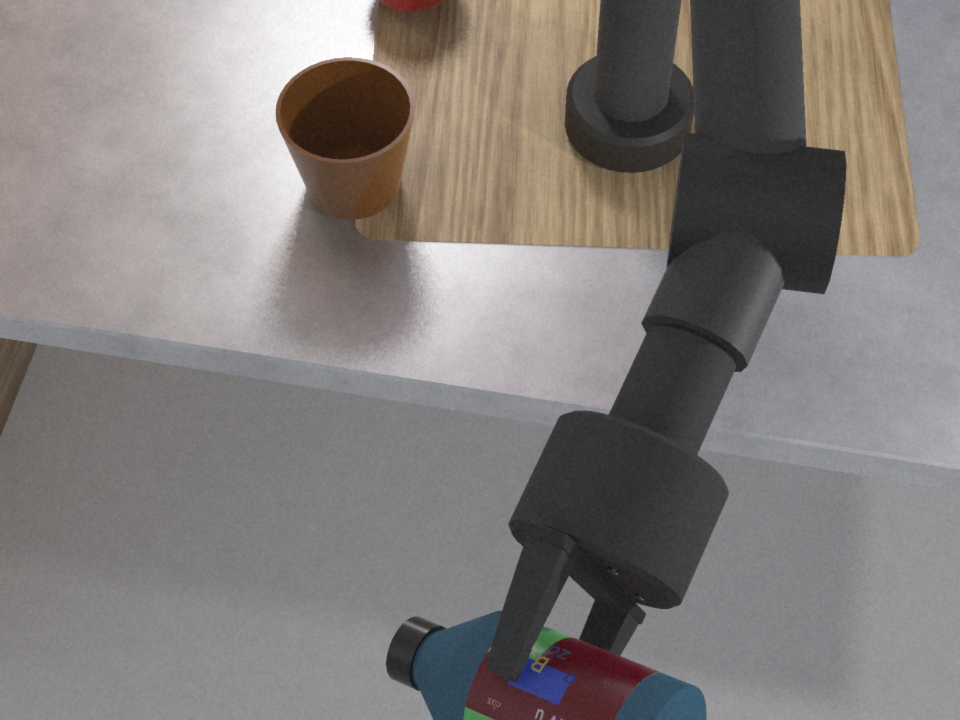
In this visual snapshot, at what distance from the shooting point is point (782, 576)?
1.738 meters

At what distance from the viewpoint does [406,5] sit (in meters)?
1.148

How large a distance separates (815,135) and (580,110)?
169 millimetres

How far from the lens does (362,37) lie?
3.825 ft

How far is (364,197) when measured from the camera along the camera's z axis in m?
1.050

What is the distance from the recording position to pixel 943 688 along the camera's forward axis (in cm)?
166.9

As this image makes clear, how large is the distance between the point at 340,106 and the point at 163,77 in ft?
0.500

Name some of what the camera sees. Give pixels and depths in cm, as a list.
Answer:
- bottle [542,683]: 64.5 cm

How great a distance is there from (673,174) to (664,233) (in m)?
0.051

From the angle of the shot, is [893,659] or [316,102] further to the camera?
[893,659]

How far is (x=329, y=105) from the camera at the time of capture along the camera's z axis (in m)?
1.074

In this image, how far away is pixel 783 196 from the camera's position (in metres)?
0.707

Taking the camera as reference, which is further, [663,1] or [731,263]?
[663,1]

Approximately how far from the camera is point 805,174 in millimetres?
711

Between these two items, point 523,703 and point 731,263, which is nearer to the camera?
point 523,703

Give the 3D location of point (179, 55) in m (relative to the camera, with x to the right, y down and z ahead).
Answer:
(-0.217, -0.220, 1.158)

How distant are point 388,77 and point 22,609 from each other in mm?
920

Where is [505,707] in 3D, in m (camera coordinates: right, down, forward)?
(0.010, 0.140, 0.647)
